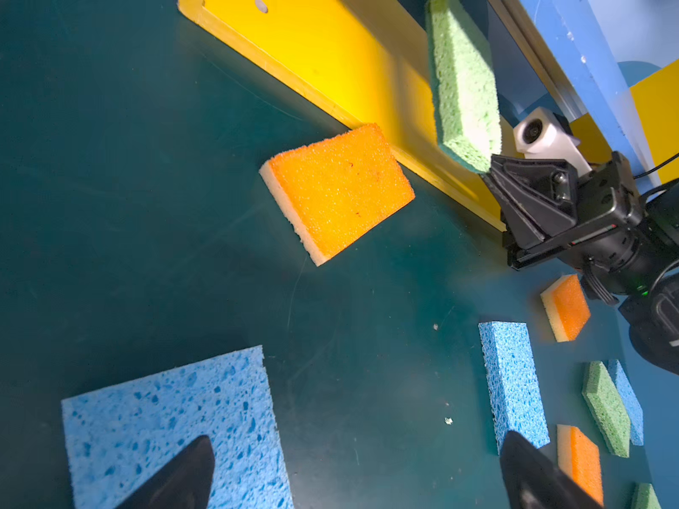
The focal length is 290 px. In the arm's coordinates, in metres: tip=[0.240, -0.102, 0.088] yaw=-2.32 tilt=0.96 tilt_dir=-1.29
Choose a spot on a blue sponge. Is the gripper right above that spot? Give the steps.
Blue sponge: pixel (132, 423)
Going straight down, the gripper lands at: (276, 419)
Offset right in the image ≈ -0.059 m
Offset up in the image ≈ 0.004 m
Image right, in the arm's axes = (cos(yaw), sin(yaw)) = (cos(-2.32), sin(-2.32)) = (-0.681, -0.732)
Image up, in the arm's axes = (-sin(yaw), cos(yaw)) = (0.732, -0.681)
Move = offset right × image right + offset up × image up = -0.059 × (-0.681, -0.732) + 0.004 × (0.732, -0.681) = (0.043, 0.040) m
New position = tip + move = (0.240, -0.102) + (0.043, 0.040) = (0.283, -0.062) m
Length of the move = √(0.043² + 0.040²) = 0.059 m
Lined up (within 0.02 m)? 0.059 ≥ 0.02, so no
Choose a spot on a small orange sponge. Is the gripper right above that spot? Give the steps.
Small orange sponge: pixel (339, 186)
Going straight down, the gripper lands at: (276, 419)
Offset right in the image ≈ 0.029 m
Offset up in the image ≈ 0.133 m
Image right, in the arm's axes = (cos(yaw), sin(yaw)) = (cos(-2.32), sin(-2.32)) = (-0.681, -0.732)
Image up, in the arm's axes = (-sin(yaw), cos(yaw)) = (0.732, -0.681)
Move = offset right × image right + offset up × image up = 0.029 × (-0.681, -0.732) + 0.133 × (0.732, -0.681) = (0.078, -0.112) m
New position = tip + move = (0.240, -0.102) + (0.078, -0.112) = (0.318, -0.214) m
Length of the move = √(0.078² + (-0.112)²) = 0.136 m
Lined up (within 0.02 m)? 0.136 ≥ 0.02, so no
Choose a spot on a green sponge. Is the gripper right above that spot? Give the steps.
Green sponge: pixel (463, 83)
Going straight down, the gripper lands at: (276, 419)
Offset right in the image ≈ 0.086 m
Offset up in the image ≈ 0.196 m
Image right, in the arm's axes = (cos(yaw), sin(yaw)) = (cos(-2.32), sin(-2.32)) = (-0.681, -0.732)
Image up, in the arm's axes = (-sin(yaw), cos(yaw)) = (0.732, -0.681)
Move = offset right × image right + offset up × image up = 0.086 × (-0.681, -0.732) + 0.196 × (0.732, -0.681) = (0.085, -0.196) m
New position = tip + move = (0.240, -0.102) + (0.085, -0.196) = (0.325, -0.298) m
Length of the move = √(0.085² + (-0.196)²) = 0.214 m
Lined up (within 0.02 m)? 0.214 ≥ 0.02, so no
